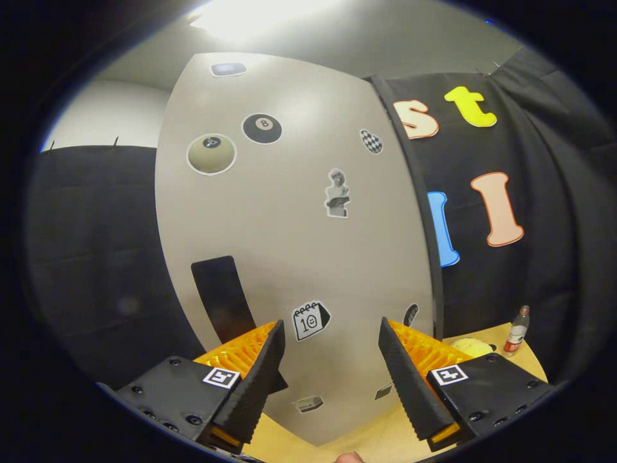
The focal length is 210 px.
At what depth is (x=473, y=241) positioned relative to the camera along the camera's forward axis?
61.5cm

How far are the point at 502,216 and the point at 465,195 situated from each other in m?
0.18

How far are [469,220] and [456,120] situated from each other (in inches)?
19.13

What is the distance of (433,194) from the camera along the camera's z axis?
0.69m

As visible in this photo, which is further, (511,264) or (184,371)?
(511,264)

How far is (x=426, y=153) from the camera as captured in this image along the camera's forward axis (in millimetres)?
684

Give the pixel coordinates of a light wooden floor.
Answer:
(367, 438)

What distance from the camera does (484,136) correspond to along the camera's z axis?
533 millimetres

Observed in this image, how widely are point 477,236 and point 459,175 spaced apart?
27.8cm

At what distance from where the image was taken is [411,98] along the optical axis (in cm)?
67.3

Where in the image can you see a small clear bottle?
(516, 330)

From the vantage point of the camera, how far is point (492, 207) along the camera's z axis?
559mm

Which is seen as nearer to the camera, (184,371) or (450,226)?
(184,371)

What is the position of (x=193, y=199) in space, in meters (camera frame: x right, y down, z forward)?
(-0.091, -0.030, 0.148)

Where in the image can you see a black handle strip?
(222, 299)

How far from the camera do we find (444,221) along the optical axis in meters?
0.67

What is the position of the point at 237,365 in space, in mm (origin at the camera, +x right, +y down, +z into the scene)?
(-39, 77, 83)

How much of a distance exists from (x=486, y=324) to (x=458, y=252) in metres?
0.42

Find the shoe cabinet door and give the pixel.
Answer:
[296,245]

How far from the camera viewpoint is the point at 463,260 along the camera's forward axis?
63.9cm
